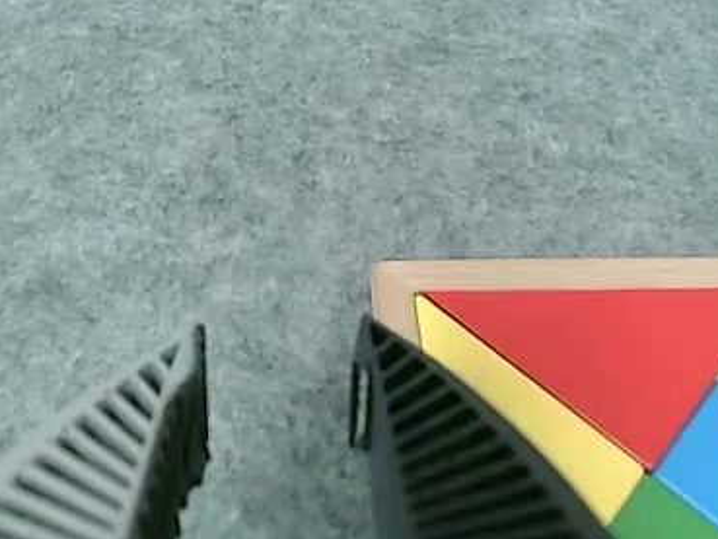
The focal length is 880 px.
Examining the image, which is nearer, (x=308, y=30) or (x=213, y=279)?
(x=213, y=279)

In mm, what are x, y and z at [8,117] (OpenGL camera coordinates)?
(-106, 46, -260)

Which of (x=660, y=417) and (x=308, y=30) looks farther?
(x=308, y=30)

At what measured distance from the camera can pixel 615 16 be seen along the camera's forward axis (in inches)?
12.29

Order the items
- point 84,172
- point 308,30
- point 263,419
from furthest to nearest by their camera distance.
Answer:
point 308,30 > point 84,172 > point 263,419

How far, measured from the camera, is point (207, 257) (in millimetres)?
241

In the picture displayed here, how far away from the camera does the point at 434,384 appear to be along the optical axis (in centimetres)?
12.3

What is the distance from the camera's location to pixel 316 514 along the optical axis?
0.681 ft

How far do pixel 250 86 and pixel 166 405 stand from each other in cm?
18.4

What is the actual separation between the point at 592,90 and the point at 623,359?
103mm

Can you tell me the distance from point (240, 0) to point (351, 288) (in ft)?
0.391

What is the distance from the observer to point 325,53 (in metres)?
0.288

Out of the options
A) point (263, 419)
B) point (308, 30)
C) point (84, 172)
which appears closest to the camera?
point (263, 419)

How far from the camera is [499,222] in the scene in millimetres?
260

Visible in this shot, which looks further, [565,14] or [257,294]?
[565,14]

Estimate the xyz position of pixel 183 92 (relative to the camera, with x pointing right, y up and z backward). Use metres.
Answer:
(-0.055, 0.056, -0.272)

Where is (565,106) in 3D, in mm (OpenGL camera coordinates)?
(67, 53, -286)

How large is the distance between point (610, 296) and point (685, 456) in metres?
0.044

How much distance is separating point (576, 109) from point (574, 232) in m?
0.049

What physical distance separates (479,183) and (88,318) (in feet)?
0.394

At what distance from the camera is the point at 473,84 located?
0.287m

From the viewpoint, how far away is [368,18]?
0.980 feet

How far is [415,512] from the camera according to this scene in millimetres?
99
